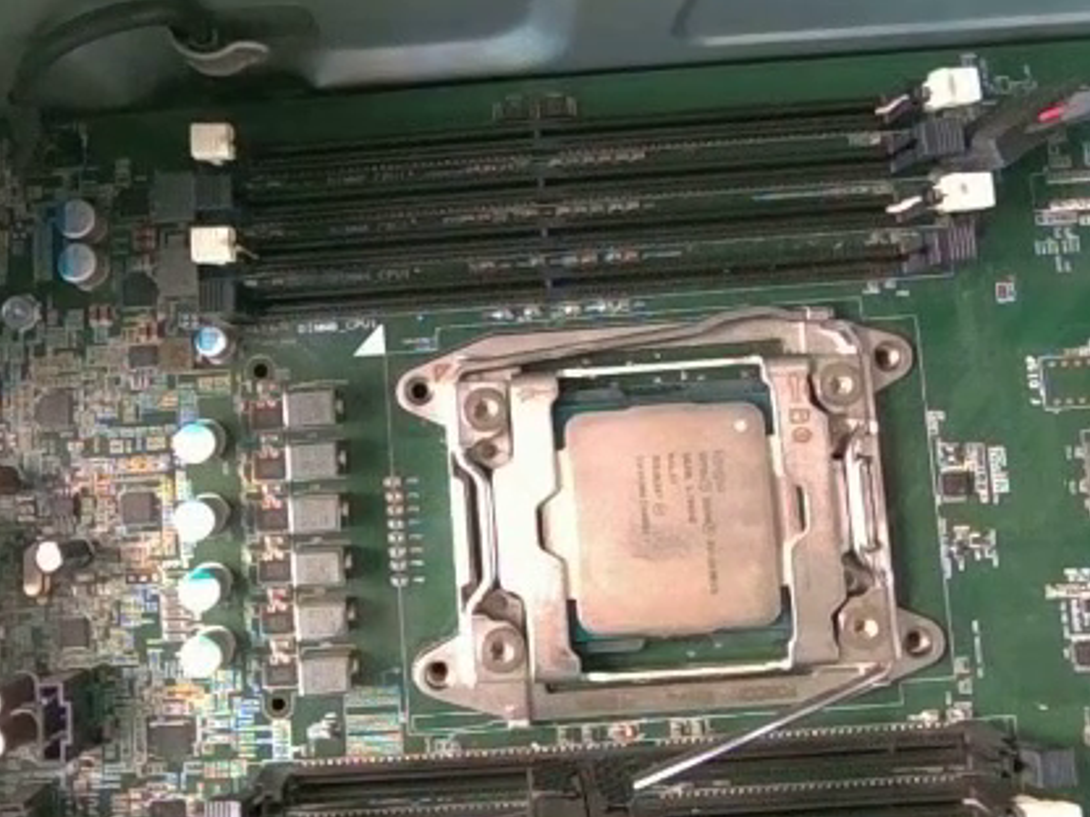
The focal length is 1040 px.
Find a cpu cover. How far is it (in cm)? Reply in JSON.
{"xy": [504, 517], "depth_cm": 20.1}
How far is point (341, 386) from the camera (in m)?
0.211
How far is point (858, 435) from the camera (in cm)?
20.0
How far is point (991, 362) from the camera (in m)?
0.207
